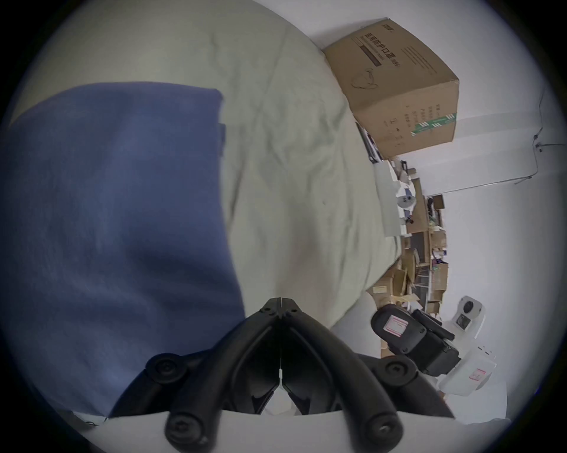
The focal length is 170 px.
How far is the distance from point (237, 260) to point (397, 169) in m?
1.152

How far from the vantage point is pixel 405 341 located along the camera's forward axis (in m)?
0.113

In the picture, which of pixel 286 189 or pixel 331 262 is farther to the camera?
pixel 331 262

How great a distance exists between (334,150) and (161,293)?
13.09 inches

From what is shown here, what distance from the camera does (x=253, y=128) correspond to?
0.513 feet

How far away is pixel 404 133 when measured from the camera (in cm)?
59.8

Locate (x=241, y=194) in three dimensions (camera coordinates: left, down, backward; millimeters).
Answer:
(36, -28, -139)

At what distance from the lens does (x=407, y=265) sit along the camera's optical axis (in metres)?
1.280

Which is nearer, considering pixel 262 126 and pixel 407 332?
pixel 407 332

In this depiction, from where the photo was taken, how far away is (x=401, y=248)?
0.776m

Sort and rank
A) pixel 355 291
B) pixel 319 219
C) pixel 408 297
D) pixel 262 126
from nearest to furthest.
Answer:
pixel 262 126 → pixel 319 219 → pixel 355 291 → pixel 408 297

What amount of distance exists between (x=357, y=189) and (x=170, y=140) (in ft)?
1.203

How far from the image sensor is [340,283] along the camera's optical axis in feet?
0.828

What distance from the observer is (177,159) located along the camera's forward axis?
0.097 meters

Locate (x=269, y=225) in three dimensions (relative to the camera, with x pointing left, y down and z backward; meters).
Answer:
(0.013, -0.001, -0.159)

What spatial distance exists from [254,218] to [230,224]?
0.084ft

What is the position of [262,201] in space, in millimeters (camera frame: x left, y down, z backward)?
(20, -24, -155)

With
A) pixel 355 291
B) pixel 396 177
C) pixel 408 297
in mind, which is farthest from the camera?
pixel 408 297

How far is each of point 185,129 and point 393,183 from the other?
0.624 metres

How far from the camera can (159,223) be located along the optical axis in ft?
0.281

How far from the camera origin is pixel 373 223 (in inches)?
16.42

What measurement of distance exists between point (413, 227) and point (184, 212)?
5.541ft

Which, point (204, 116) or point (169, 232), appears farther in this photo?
point (204, 116)
